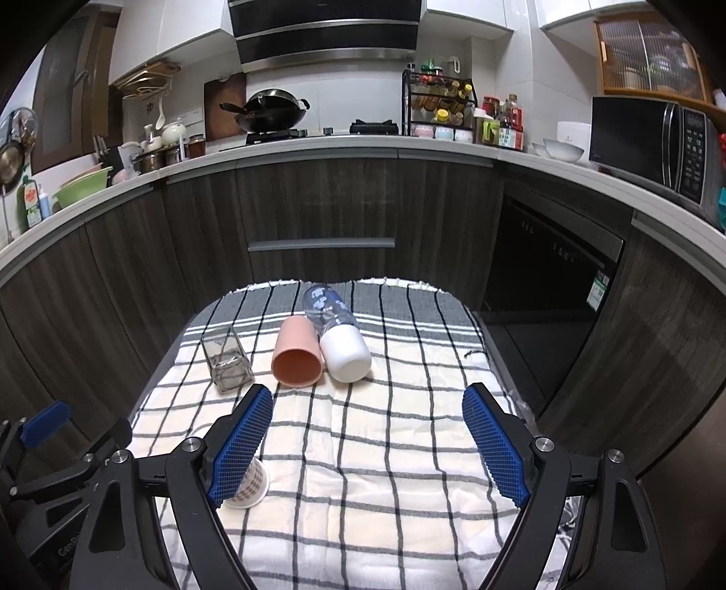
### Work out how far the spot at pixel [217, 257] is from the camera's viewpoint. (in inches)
Approximately 41.6 inches

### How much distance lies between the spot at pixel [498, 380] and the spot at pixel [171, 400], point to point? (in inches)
Approximately 20.8 inches

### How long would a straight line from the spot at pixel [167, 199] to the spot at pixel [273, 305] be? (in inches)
Approximately 33.3 inches

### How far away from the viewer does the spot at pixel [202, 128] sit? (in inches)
Approximately 45.1 inches

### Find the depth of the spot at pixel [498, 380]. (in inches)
Approximately 16.0 inches

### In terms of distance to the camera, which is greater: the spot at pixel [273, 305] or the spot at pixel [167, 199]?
The spot at pixel [167, 199]

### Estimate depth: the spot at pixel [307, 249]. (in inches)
Approximately 41.5 inches

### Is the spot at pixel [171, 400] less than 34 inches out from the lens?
Yes

